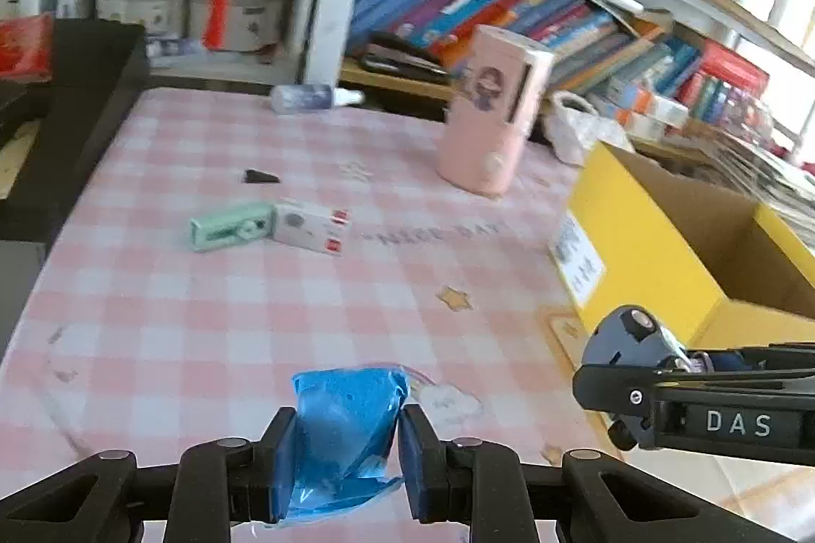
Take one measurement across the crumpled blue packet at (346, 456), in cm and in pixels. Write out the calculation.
True size ≈ 3.8 cm
Edge pixels: (344, 510), (351, 369)
Apparent size = √((351 − 344)² + (510 − 369)²) = 141 px
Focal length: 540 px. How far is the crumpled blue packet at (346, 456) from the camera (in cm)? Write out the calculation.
Distance from the camera = focal length × true size ÷ apparent size = 540 × 3.8 ÷ 141 = 14.6 cm
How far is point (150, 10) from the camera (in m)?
0.676
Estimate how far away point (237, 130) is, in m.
0.549
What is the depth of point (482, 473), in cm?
8.9
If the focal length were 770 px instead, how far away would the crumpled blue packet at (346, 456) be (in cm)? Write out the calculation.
Distance from the camera = focal length × true size ÷ apparent size = 770 × 3.8 ÷ 141 = 20.8 cm
